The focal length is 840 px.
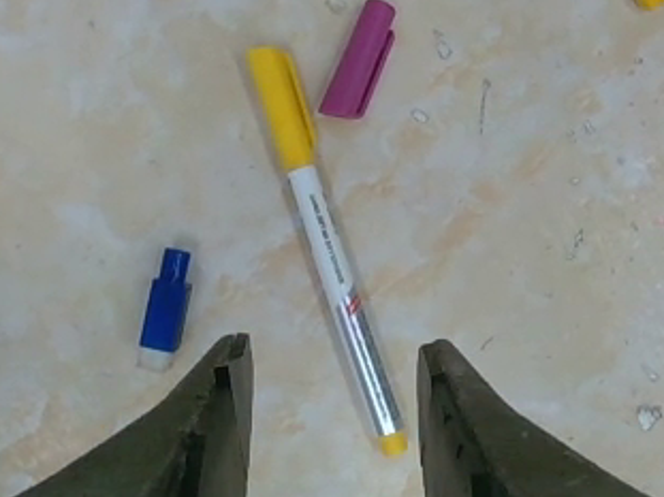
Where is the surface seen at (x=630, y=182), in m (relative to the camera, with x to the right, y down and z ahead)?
(0.102, -0.023, 0.285)

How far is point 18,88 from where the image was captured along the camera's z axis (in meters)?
0.281

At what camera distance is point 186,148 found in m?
0.282

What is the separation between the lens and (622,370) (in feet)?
0.934

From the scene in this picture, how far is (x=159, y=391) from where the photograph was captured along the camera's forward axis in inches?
11.08

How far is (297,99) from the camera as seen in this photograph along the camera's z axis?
0.910 ft

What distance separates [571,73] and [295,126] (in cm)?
9.6

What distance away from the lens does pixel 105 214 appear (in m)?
0.281

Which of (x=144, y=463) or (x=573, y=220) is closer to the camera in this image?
(x=144, y=463)

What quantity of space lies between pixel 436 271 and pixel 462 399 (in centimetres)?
17.4

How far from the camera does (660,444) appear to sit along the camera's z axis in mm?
285

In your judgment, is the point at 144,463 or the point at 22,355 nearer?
the point at 144,463

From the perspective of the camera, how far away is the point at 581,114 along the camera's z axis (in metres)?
0.285

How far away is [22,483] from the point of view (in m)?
0.280

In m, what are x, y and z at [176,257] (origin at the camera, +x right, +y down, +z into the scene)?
(-0.051, 0.003, 0.273)

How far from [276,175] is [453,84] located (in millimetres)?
68

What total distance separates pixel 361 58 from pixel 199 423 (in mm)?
193

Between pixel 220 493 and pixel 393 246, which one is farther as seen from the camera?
pixel 393 246

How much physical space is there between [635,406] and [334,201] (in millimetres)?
125

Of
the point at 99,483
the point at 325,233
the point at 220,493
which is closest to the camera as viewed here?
the point at 99,483

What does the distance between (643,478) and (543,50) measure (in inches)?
5.95

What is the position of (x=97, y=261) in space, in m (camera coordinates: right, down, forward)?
(-0.079, 0.004, 0.281)

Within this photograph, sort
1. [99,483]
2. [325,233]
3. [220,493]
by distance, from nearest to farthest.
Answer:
[99,483] < [220,493] < [325,233]
